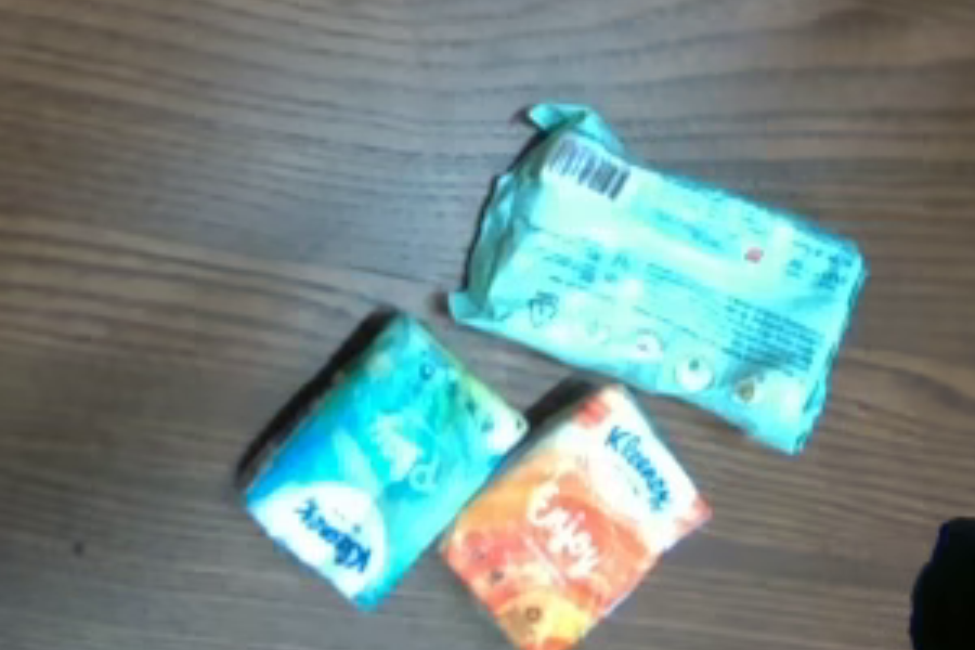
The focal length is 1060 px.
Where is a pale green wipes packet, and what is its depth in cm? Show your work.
Position in the image: (645, 274)
Edge pixels: (491, 202), (838, 341)
Apparent span = sqrt((838 - 491)^2 + (341 - 202)^2) = 374 px
True span: about 11.7 cm
Distance from the camera = focal length * true span / apparent span = 1060 * 11.7 / 374 = 33.2 cm
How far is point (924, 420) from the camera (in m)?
0.371
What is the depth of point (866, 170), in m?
0.370
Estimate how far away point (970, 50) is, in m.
0.378
